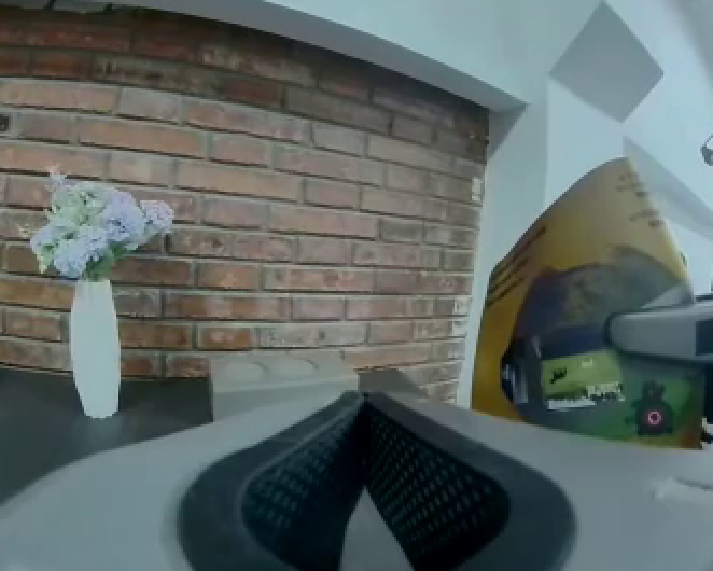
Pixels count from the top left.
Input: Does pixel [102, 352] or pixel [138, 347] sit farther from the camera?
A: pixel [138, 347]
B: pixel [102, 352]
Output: A
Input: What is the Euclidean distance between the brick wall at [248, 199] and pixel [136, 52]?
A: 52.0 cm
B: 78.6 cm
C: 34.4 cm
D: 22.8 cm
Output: C
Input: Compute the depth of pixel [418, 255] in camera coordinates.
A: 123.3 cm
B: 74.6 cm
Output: B
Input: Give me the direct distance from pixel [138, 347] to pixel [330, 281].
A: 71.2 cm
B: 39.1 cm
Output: B
